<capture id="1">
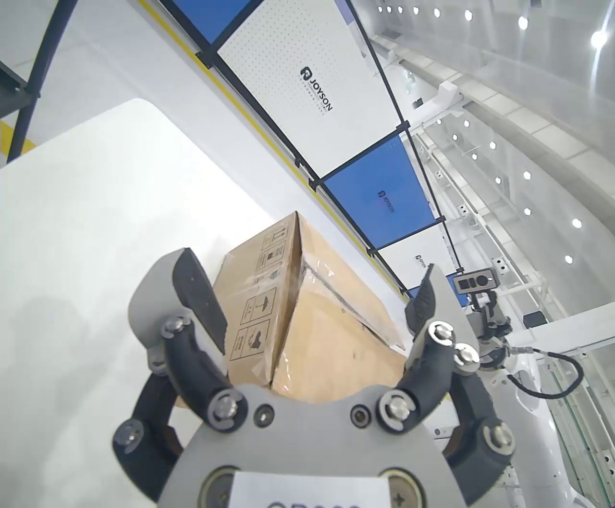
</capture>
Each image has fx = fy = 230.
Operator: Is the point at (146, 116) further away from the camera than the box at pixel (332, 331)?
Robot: Yes
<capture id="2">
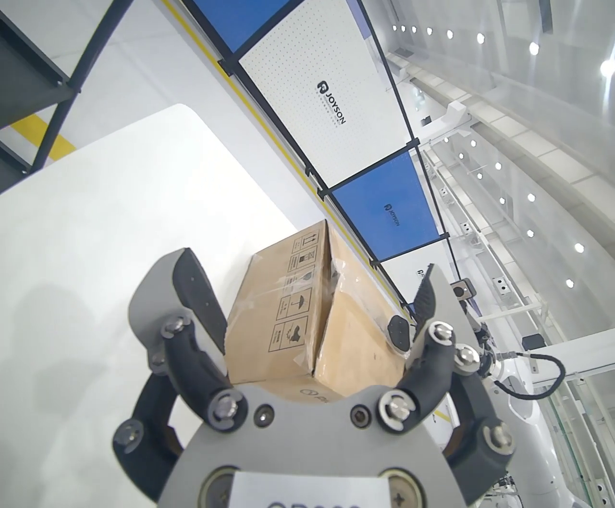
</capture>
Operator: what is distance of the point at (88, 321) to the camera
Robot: 0.20 m
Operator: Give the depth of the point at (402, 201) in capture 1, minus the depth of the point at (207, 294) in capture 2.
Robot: 2.83 m
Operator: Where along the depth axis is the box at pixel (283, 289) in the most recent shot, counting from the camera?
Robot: 0.30 m
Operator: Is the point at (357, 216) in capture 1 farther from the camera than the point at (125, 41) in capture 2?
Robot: Yes
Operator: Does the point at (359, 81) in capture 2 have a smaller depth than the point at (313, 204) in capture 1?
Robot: Yes
